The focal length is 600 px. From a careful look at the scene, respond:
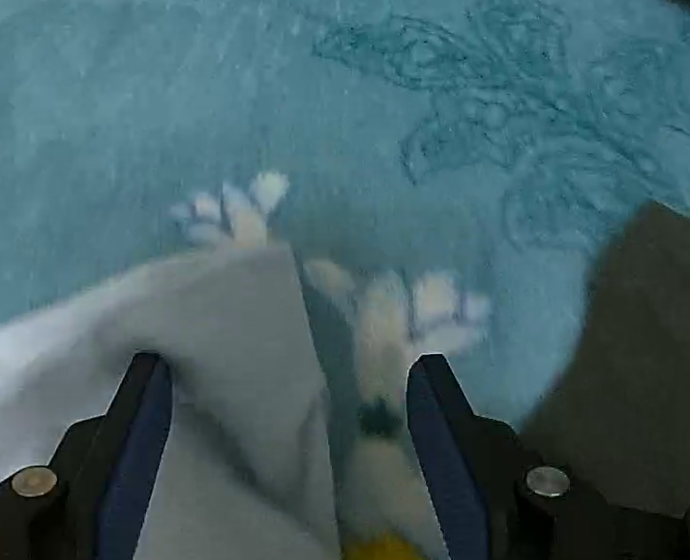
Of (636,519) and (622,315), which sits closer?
(636,519)

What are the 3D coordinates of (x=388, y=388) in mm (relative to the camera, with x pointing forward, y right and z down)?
(150, 11, 28)

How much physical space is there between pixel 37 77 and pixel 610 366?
0.674ft

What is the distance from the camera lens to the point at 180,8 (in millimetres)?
179

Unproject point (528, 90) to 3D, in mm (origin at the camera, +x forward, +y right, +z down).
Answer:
(153, 52, -51)

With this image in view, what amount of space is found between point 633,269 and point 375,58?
92 mm

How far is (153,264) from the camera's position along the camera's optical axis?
153 mm

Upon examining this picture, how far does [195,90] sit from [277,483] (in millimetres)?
117

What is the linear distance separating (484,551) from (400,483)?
0.07m

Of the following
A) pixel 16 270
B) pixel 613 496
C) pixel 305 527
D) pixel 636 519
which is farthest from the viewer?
pixel 16 270

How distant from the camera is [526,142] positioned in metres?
0.15

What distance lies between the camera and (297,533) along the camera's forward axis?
140 mm

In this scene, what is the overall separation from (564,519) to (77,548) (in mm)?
65

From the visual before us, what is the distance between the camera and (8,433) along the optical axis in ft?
0.48

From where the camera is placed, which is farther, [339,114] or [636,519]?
[339,114]

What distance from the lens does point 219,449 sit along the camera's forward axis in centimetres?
14.4

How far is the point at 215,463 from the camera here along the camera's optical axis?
142mm

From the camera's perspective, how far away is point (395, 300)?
6.00 inches

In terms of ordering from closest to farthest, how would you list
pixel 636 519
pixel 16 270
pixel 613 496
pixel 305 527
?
pixel 636 519 < pixel 613 496 < pixel 305 527 < pixel 16 270

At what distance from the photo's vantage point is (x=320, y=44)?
16.7 centimetres

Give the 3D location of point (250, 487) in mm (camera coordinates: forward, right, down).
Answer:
(143, -23, 53)

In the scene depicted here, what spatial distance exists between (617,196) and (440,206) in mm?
48

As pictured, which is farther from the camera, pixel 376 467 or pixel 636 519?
pixel 376 467
